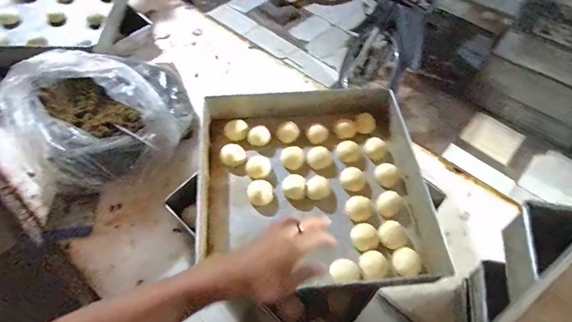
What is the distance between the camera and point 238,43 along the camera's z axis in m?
1.06

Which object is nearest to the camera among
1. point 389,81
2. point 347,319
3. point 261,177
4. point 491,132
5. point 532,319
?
point 532,319

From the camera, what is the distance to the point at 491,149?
6.734ft

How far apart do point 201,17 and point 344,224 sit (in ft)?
2.90

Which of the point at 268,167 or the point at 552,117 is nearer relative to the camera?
the point at 268,167

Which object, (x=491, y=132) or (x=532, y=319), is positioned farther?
(x=491, y=132)

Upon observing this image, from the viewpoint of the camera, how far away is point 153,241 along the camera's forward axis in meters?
0.72

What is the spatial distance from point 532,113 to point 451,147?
21.06 inches

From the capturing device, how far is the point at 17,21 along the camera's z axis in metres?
0.99

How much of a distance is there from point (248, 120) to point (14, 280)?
4.858 ft

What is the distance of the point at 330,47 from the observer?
8.416 ft

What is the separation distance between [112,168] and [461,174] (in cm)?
77.5

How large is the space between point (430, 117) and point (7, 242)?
237.1cm

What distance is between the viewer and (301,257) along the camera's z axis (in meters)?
0.45

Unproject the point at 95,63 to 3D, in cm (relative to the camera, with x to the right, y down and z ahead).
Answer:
(-36.0, -18.4, 66.6)

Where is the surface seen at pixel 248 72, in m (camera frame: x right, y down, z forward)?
(-0.107, -0.252, 1.005)

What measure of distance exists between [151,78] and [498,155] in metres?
1.98

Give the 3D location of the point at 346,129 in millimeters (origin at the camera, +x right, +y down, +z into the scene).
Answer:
(133, -68, 768)

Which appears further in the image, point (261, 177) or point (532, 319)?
point (261, 177)

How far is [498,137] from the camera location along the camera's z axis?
2093 millimetres

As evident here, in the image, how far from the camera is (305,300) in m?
0.62

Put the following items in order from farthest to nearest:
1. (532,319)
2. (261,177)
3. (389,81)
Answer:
(389,81)
(261,177)
(532,319)

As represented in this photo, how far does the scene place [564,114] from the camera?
6.474ft
